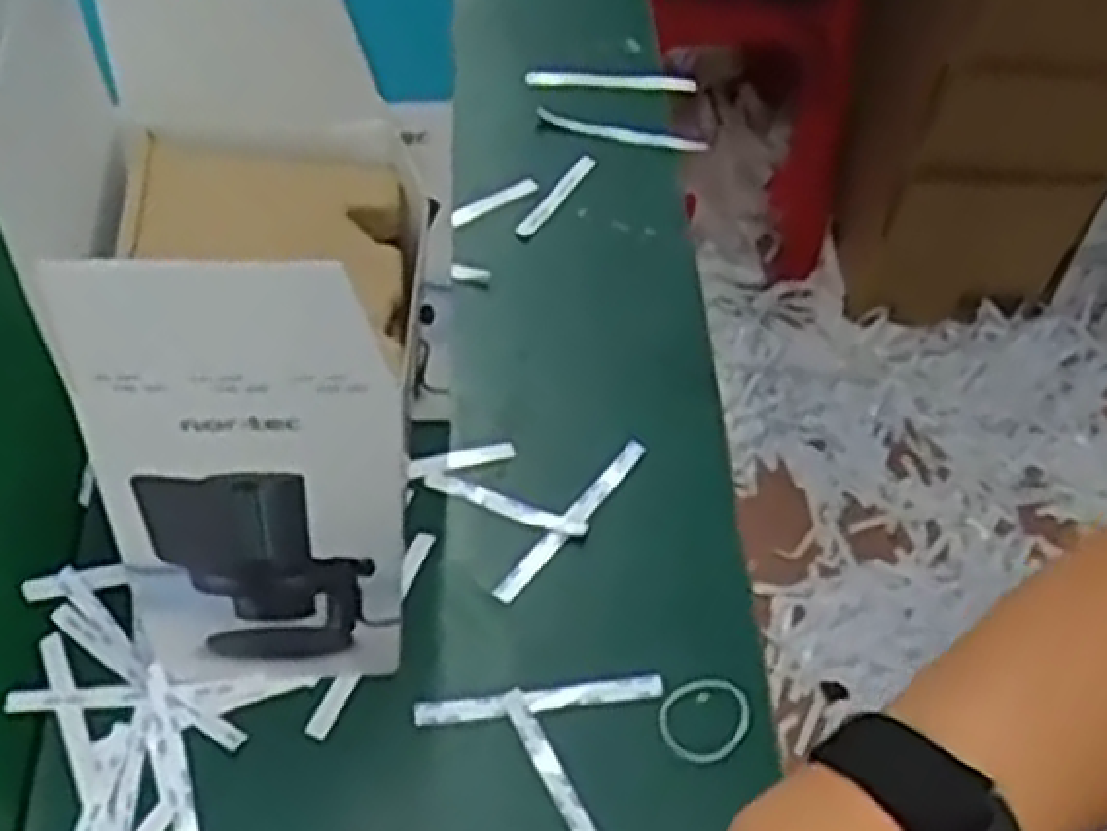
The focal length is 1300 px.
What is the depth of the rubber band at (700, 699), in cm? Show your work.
Edge pixels: (657, 720), (751, 720)
Real span: about 4.6 cm
Apparent span = 751 - 657 = 94 px
Distance = focal length * real span / apparent span = 1300 * 4.6 / 94 = 63.6 cm
